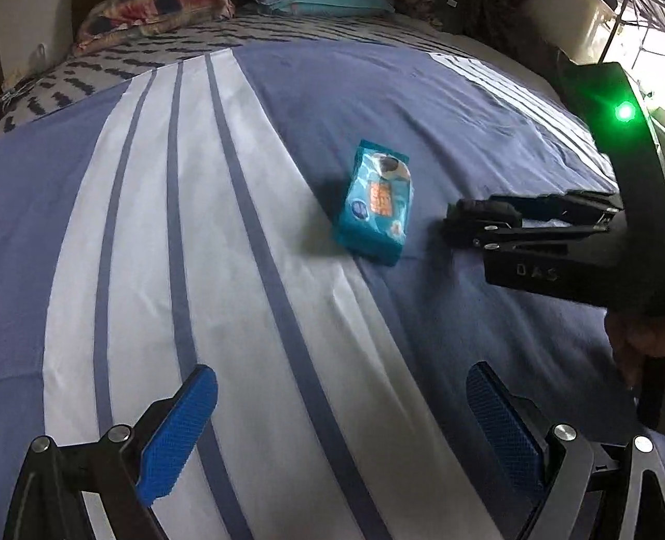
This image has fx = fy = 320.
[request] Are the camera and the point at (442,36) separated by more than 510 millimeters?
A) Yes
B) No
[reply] A)
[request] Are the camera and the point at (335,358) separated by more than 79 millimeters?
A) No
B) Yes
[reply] B)
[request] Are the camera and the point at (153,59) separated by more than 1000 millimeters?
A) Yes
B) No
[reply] B)
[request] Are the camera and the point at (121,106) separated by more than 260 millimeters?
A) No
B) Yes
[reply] B)
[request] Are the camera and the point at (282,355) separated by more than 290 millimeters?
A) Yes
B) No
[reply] B)
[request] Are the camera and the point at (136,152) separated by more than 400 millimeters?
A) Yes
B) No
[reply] B)
